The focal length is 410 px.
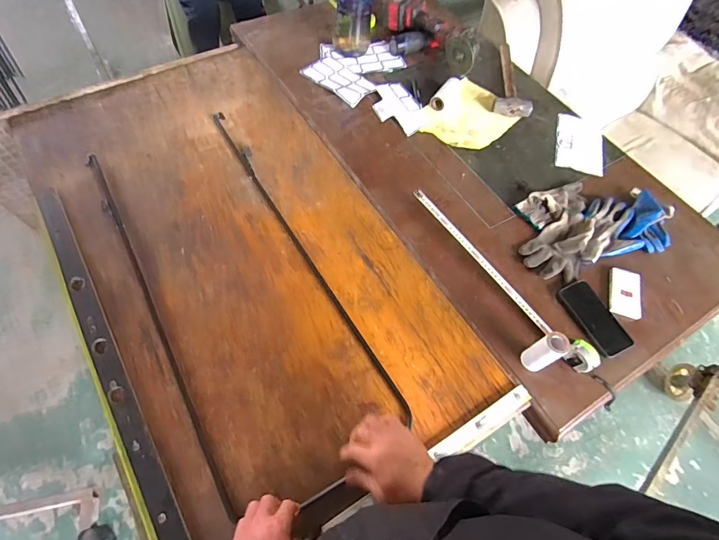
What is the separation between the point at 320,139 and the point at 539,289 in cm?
62.8

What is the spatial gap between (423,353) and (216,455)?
0.40 metres

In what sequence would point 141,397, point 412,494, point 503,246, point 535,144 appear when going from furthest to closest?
1. point 535,144
2. point 503,246
3. point 141,397
4. point 412,494

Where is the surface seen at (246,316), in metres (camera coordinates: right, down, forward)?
(-0.223, 0.092, 0.789)

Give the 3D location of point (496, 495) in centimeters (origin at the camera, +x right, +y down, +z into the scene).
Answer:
(15.9, 26.2, 46.7)

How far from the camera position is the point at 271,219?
0.90m

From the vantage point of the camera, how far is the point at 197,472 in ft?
2.11

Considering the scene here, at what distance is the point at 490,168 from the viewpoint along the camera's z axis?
103.2cm

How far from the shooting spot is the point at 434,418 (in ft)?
2.33

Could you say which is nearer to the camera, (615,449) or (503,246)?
(503,246)

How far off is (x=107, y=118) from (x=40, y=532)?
1217 millimetres

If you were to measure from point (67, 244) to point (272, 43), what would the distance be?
0.81 meters

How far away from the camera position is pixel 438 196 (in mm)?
961

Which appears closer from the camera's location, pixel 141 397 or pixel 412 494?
pixel 412 494

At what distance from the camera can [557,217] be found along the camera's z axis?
95.4cm

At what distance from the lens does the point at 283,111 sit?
3.516ft

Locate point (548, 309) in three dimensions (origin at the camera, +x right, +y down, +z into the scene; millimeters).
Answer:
(384, 82, 836)

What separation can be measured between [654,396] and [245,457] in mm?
1586

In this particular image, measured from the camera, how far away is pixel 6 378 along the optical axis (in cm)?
139.4

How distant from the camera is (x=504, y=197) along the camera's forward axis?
3.249 ft

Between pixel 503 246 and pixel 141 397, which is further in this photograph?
pixel 503 246

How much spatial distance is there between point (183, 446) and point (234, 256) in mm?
373

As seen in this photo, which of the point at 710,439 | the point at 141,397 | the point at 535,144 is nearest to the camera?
the point at 141,397
